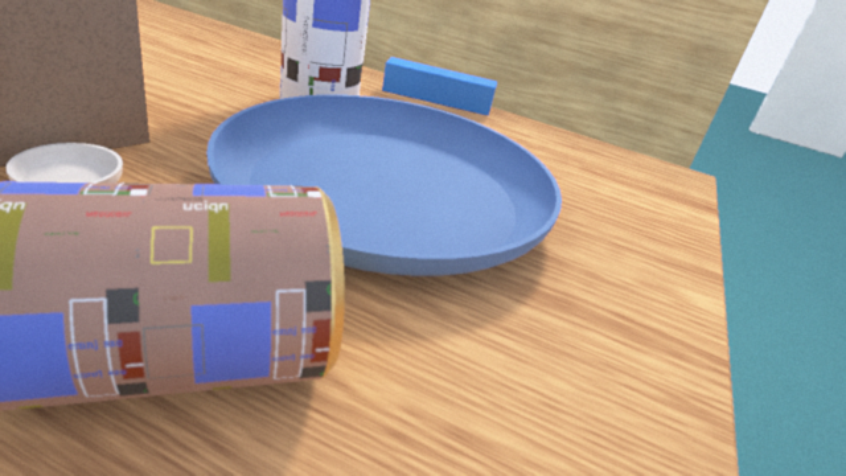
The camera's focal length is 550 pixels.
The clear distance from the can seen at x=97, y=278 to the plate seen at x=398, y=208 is 1.2 centimetres.
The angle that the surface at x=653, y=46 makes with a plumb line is 0 degrees.
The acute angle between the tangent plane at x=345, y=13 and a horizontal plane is 90 degrees.
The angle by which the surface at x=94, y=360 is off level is 85 degrees.
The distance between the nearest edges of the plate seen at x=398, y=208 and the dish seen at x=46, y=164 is 4.7 centimetres.
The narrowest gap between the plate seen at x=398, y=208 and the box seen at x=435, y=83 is 8.8 centimetres.
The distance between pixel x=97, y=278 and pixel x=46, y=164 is 20.4 centimetres.
